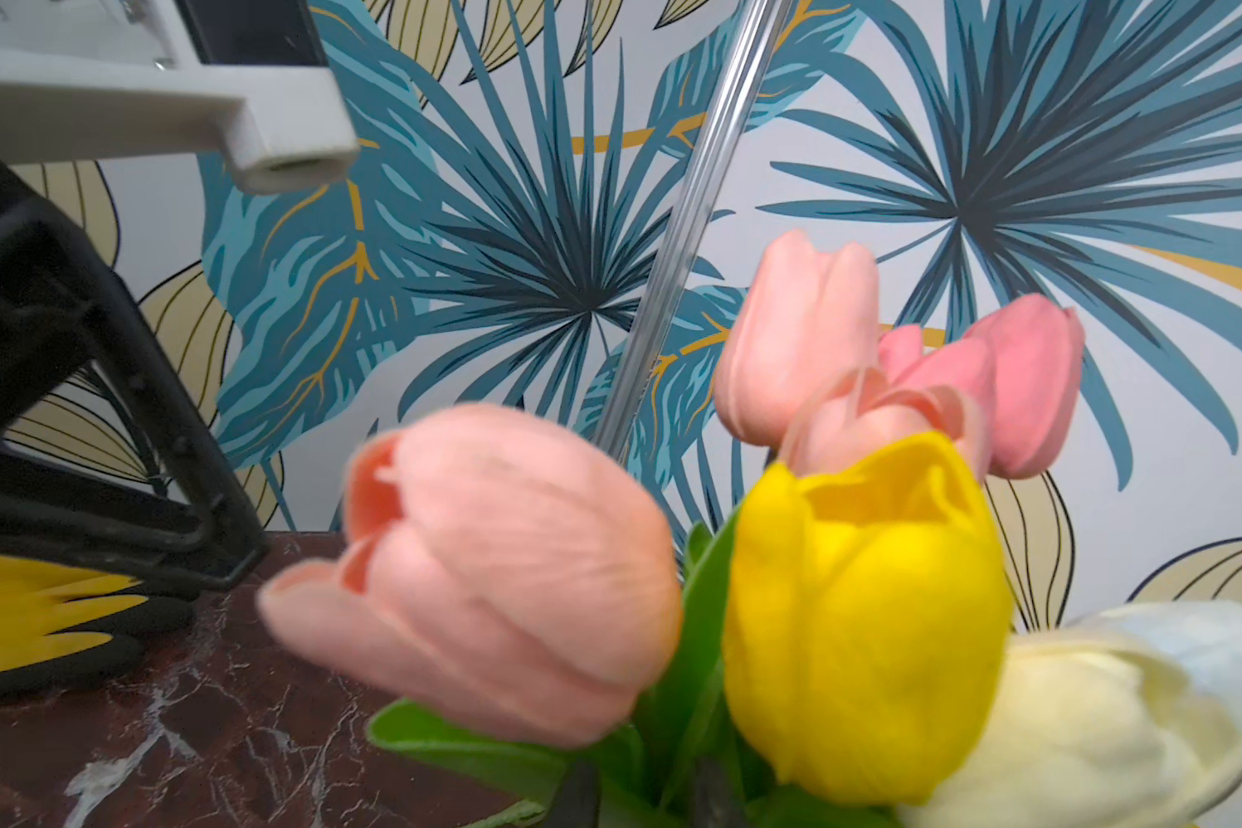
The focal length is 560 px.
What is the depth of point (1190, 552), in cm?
35.9
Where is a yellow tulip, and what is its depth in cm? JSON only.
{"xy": [868, 592], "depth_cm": 5.5}
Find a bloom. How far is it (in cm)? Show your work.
Pixel: (801, 337)
Edge pixels: (760, 444), (847, 245)
Apparent size = √((847 - 760)² + (444 - 245)²) = 217 px
Physical size ≈ 4.2 cm
Depth = focal length × physical size / apparent size = 560 × 4.2 / 217 = 10.8 cm
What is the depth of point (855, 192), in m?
0.547
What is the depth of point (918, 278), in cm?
49.8
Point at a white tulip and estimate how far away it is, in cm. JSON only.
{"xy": [1112, 752], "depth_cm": 6.8}
